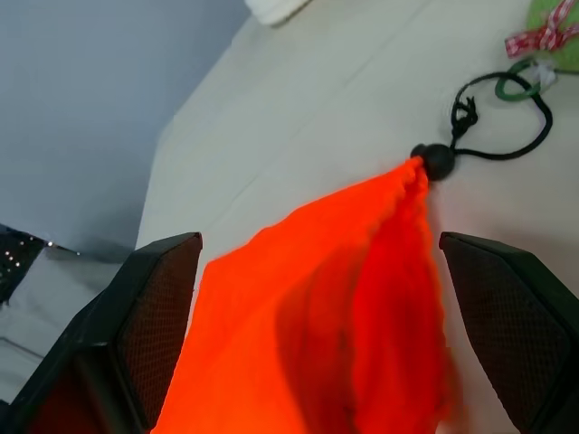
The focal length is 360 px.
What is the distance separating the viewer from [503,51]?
0.16 meters

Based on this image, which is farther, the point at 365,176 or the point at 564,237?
the point at 365,176

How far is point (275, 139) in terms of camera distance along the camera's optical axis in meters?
0.30

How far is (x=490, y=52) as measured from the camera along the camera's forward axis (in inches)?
6.55

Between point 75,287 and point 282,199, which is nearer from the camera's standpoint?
point 282,199

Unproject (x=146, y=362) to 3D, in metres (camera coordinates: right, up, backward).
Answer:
(-0.026, -0.027, -0.066)

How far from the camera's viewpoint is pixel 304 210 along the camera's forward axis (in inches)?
7.70

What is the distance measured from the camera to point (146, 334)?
0.217ft

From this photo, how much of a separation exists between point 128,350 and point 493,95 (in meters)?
0.17

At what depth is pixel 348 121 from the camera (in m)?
0.23

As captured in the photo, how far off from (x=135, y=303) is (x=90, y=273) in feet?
3.01

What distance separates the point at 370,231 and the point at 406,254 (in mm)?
17

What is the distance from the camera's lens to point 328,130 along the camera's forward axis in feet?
0.80

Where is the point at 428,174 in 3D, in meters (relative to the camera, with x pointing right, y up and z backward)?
(0.064, 0.021, -0.160)

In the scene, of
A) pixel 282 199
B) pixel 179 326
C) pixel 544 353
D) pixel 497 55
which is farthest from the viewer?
pixel 282 199

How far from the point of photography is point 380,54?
0.782ft

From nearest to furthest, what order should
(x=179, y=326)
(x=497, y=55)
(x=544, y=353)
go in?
(x=544, y=353), (x=179, y=326), (x=497, y=55)

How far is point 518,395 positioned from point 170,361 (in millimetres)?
72

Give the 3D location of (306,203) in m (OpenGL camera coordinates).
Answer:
(0.012, 0.010, -0.225)

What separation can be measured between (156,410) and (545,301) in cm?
7.7

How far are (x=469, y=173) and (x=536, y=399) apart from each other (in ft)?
0.34

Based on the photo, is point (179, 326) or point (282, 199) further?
point (282, 199)

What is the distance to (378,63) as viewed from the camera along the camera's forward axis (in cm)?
23.5
